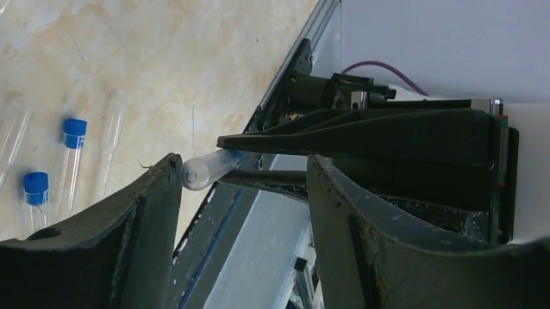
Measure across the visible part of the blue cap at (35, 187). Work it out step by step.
Physical size ≈ 1.9 cm
Edge pixels: (35, 172), (35, 205)
Apparent size = 205 − 172 = 33 px
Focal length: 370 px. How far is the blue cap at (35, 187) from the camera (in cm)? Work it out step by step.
Depth = focal length × physical size ÷ apparent size = 370 × 1.9 ÷ 33 = 21.3 cm
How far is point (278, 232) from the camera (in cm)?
70.3
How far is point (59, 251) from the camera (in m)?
0.05
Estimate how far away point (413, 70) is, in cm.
83.6
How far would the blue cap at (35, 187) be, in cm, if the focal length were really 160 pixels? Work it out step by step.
Depth = focal length × physical size ÷ apparent size = 160 × 1.9 ÷ 33 = 9.2 cm
